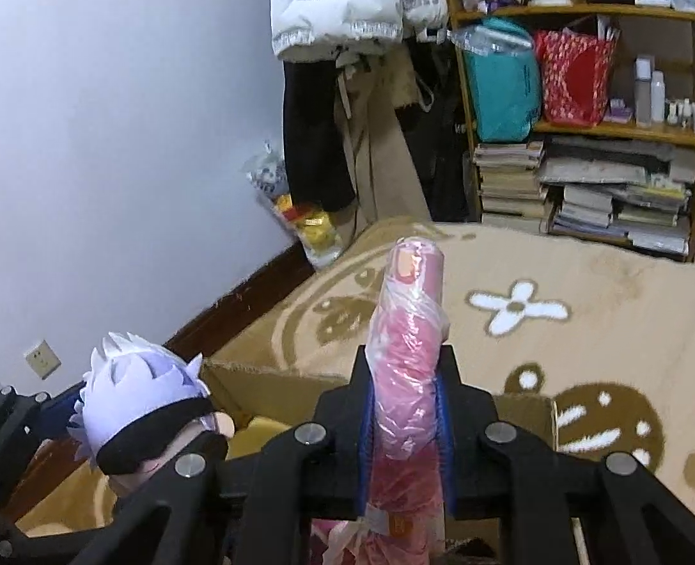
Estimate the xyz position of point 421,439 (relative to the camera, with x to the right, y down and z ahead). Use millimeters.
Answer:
(17, 39, 91)

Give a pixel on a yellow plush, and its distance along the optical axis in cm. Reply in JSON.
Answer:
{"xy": [257, 427], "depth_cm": 30.2}

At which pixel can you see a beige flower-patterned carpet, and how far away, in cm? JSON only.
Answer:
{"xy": [692, 343], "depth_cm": 27.3}

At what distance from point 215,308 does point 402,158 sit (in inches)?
29.86

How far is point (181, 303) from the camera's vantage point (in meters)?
1.175

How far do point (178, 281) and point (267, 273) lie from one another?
332mm

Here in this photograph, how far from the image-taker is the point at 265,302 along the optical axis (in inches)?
54.20

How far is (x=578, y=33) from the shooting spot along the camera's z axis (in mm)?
699

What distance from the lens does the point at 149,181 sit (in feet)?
3.284

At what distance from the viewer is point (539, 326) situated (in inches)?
14.18

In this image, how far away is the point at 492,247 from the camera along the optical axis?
1.665 feet

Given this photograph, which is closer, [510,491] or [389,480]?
[510,491]

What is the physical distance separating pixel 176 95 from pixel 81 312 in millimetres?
671

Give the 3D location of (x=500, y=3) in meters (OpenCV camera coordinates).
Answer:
(0.369, -0.717, 0.770)

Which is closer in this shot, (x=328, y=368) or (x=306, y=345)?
(x=328, y=368)

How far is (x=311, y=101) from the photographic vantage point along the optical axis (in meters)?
0.980

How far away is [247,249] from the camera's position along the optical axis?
1.304 meters

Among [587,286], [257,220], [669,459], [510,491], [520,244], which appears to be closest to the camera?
[510,491]
